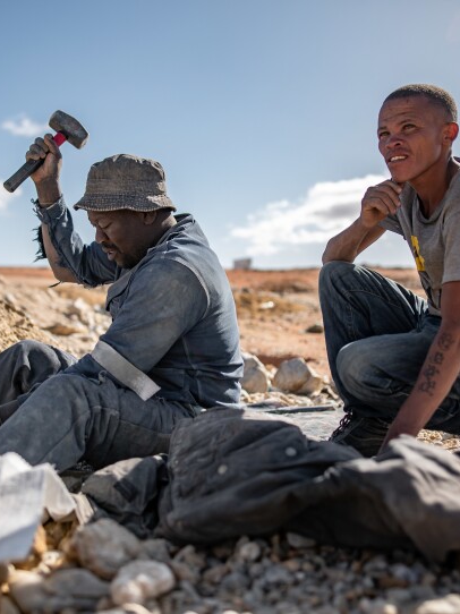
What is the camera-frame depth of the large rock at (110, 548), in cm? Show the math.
Opposite edges: (80, 565), (125, 528)
Real size parallel to the image plane ≈ 16.8 cm
Size in pixels = √((125 − 80)² + (565 − 528)²) = 58 px
Focal length ≈ 660 px
Depth = focal length × real size / size in pixels = 660 × 16.8 / 58 = 191.2 cm
